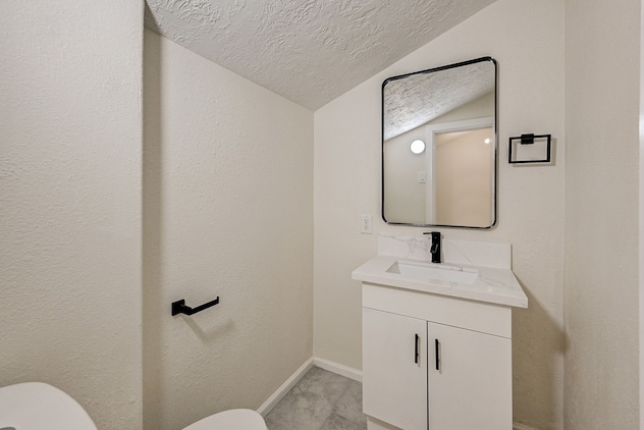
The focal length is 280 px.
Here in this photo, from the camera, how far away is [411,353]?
4.34ft

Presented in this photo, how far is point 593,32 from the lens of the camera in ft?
3.40

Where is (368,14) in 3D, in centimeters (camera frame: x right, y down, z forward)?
(22, -94, 130)

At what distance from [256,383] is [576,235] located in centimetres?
175

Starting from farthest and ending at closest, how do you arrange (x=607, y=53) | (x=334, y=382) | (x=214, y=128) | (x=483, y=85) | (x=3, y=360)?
(x=334, y=382)
(x=483, y=85)
(x=214, y=128)
(x=607, y=53)
(x=3, y=360)

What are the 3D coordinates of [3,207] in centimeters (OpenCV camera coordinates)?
(-77, -2, 66)

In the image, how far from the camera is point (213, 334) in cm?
130

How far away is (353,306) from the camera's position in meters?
1.93

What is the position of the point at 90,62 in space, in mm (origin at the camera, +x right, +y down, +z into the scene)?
(-672, -442, 800)

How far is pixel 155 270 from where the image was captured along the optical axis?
1.06m

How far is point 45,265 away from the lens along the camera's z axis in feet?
2.42

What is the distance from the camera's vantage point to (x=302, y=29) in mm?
1267

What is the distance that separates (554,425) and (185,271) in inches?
78.4

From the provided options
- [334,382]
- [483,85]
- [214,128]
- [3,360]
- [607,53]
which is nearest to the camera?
[3,360]

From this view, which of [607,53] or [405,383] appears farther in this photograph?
[405,383]

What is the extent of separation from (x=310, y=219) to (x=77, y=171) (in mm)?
1398

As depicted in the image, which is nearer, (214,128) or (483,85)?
(214,128)

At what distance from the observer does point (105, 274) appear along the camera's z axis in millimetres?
854

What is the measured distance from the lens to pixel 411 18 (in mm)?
1415

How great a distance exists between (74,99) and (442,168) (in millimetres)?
1647

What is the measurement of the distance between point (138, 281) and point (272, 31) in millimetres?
1153

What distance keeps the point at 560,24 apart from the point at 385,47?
847 mm
